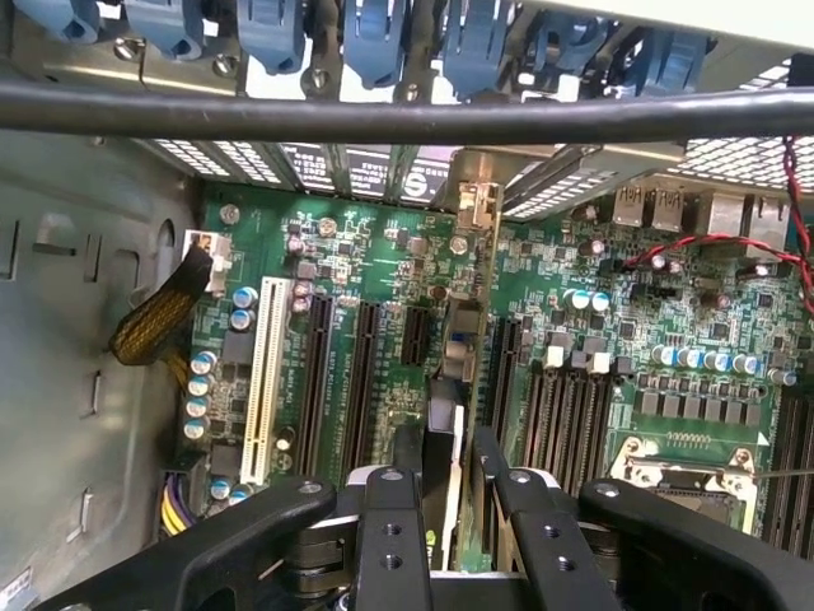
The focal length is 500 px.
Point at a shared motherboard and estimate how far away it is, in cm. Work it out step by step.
Location: (351, 318)
Edge pixels: (192, 344), (805, 365)
Size in pixels = √((805 − 192)² + (365 − 344)²) = 613 px
True size ≈ 28.5 cm
Depth = focal length × true size ÷ size in pixels = 500 × 28.5 ÷ 613 = 23.2 cm
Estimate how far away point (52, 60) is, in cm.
10.3
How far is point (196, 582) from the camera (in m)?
0.08
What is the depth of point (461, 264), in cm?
22.4
